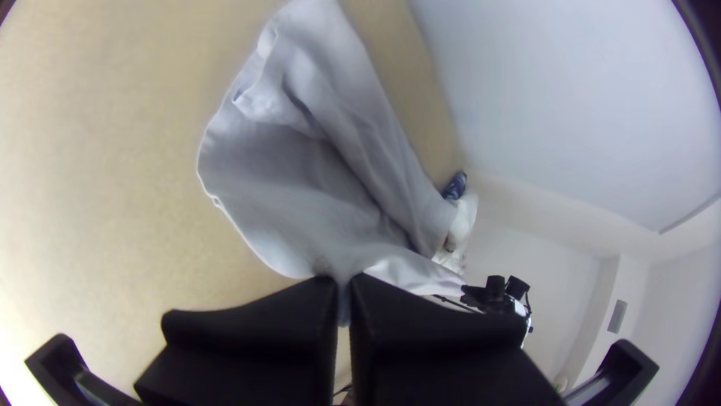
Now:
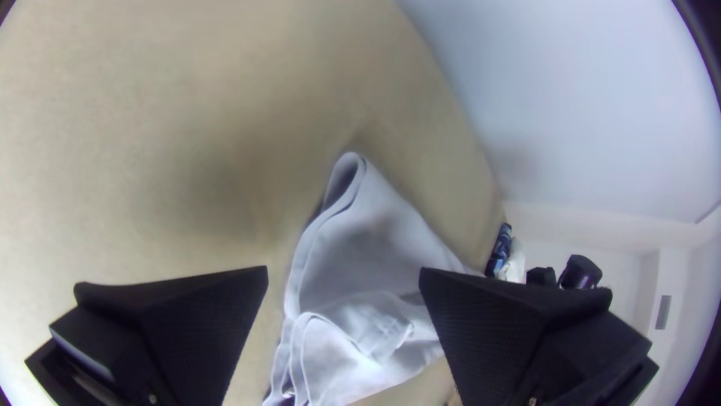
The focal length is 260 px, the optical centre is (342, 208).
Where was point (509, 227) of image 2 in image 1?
[465, 176]
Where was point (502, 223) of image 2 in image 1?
[458, 171]
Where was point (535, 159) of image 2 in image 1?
[498, 121]
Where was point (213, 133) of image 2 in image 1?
out of view
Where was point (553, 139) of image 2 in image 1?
[516, 102]
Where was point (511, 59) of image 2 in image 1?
[478, 17]
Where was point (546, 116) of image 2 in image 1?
[509, 76]
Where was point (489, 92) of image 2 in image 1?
[457, 45]
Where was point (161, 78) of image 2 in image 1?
out of view
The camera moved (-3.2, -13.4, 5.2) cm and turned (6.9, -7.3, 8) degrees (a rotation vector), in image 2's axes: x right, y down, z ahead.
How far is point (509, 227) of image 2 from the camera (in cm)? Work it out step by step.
Match in image 1: (465, 176)
Lens distortion: too large to triangulate
Estimated depth ≈ 67.2 cm
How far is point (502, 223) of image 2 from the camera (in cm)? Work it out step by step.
Match in image 1: (458, 171)
Lens distortion: too large to triangulate
Estimated depth ≈ 69.1 cm
